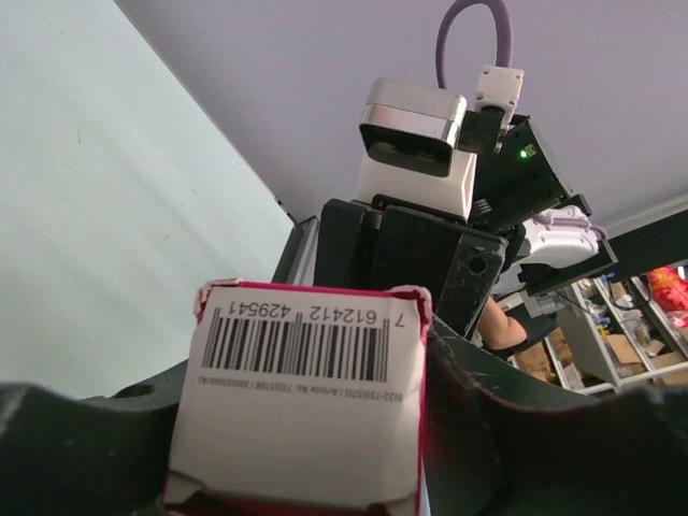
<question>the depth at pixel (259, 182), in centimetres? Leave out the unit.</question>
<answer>75.2</answer>
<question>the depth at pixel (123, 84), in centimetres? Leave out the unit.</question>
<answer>54.5</answer>
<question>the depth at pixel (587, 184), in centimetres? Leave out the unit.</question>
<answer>77.0</answer>
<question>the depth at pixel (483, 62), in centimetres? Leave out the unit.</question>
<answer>67.0</answer>
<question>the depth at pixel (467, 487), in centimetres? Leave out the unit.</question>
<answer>7.7</answer>
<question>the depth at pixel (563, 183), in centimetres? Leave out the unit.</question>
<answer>24.9</answer>
